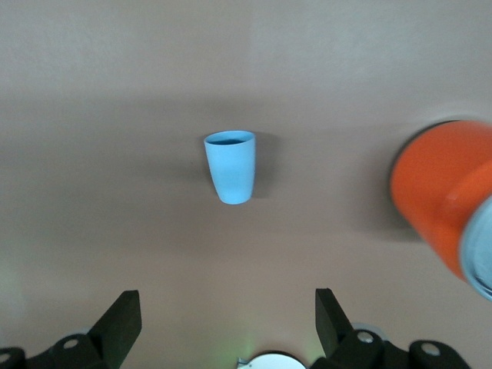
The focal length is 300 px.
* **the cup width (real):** 0.07 m
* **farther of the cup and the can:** the cup
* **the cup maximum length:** 0.12 m
